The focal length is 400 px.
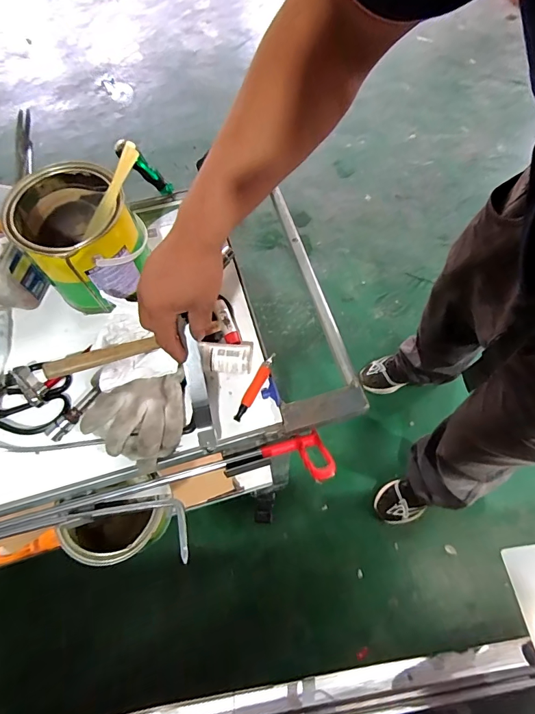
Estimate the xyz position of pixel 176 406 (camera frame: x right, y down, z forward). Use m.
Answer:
(-0.127, 0.069, 0.564)

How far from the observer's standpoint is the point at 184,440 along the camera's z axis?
0.56 metres

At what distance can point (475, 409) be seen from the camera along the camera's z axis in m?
0.64

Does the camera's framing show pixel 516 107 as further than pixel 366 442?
Yes

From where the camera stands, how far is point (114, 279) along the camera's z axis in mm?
581

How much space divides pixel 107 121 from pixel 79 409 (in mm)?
1693

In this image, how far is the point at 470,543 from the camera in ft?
3.67

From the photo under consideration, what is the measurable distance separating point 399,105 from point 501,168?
49.8cm

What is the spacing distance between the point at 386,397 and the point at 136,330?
88.2cm

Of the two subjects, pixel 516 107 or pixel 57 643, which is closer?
pixel 57 643

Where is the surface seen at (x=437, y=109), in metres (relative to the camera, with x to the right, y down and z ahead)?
(0.763, -1.109, 1.750)

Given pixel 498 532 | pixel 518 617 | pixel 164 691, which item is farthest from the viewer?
pixel 498 532

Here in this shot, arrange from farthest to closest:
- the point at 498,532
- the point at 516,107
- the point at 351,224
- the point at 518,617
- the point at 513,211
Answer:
the point at 516,107 → the point at 351,224 → the point at 498,532 → the point at 518,617 → the point at 513,211

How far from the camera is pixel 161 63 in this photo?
6.367ft

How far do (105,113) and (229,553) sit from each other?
1.89 metres

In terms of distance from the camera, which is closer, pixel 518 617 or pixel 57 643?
pixel 518 617

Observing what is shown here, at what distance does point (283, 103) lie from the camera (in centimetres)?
34.6

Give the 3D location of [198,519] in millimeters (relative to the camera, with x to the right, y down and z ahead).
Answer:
(-174, 410, 1028)

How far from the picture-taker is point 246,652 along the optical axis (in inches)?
35.17

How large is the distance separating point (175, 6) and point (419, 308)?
2.12 m

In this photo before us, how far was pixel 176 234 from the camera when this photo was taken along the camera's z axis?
1.311 ft

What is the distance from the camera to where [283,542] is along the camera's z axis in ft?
3.53

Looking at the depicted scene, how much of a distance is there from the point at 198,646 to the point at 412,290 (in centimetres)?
121.4
